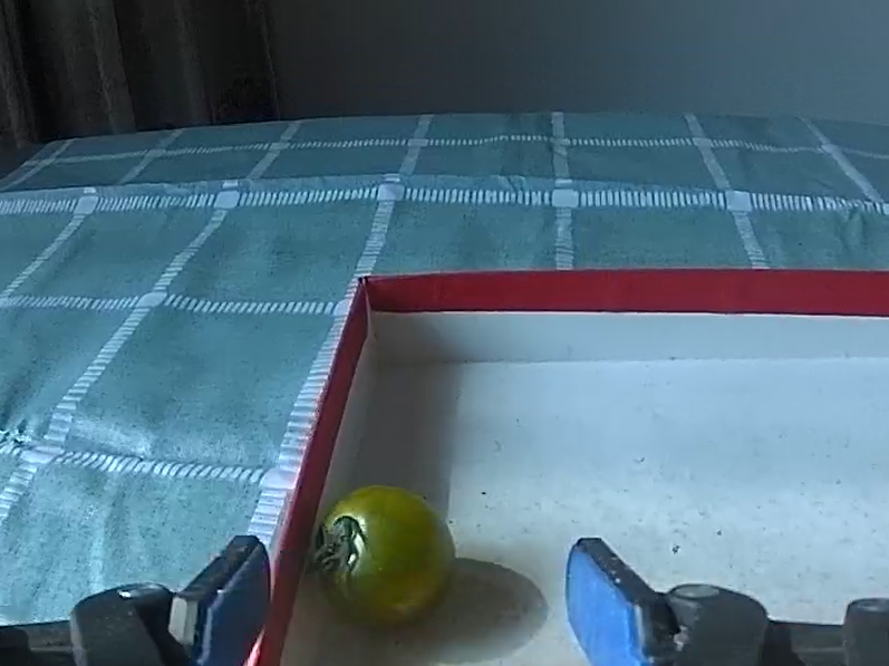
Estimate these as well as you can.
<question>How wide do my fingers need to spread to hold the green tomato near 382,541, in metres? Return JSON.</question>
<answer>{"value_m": 0.033}</answer>
